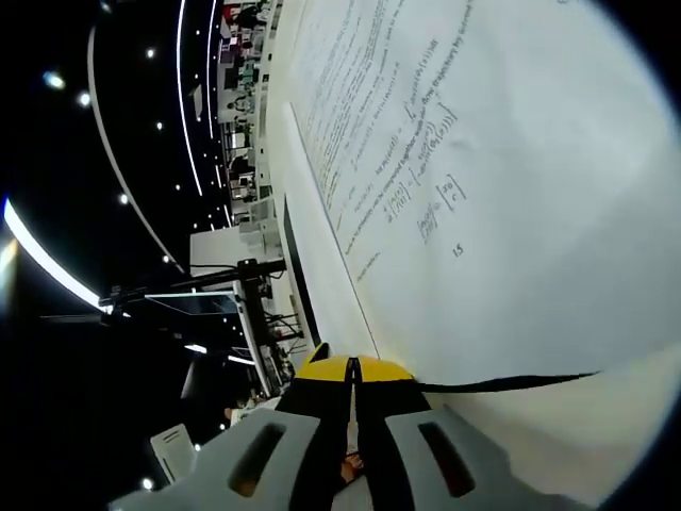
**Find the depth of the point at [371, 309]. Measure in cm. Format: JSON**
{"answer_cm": 10.6}

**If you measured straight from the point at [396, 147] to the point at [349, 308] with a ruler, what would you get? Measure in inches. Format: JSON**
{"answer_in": 4.0}

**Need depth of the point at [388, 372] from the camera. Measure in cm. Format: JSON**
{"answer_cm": 8.9}

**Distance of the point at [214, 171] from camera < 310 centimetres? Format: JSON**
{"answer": false}

